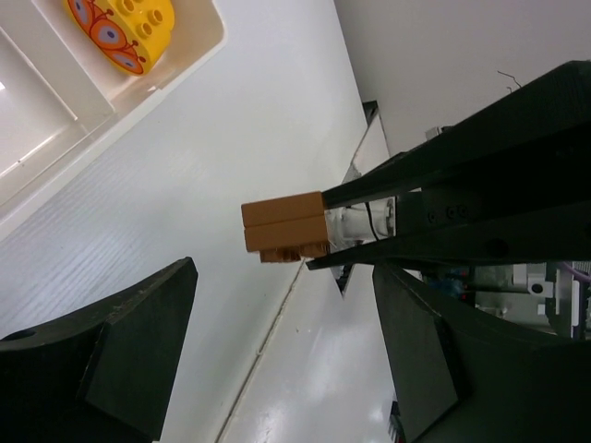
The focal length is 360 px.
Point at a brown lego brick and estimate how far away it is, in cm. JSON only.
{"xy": [305, 205], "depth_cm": 13.5}
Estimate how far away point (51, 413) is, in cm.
6.5
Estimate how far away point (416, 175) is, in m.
0.152
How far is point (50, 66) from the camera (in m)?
0.204
